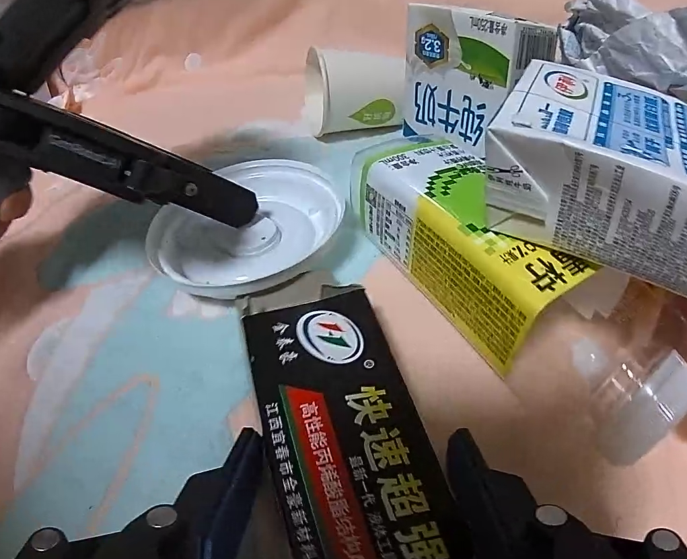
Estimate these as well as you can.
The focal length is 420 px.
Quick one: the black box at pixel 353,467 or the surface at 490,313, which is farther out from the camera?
the surface at 490,313
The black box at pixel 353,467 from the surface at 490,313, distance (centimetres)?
6.6 centimetres
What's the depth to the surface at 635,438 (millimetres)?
94 millimetres
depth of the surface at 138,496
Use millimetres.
111 millimetres
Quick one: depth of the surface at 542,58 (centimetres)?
14.6 centimetres
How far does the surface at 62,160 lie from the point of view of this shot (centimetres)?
11.0 centimetres
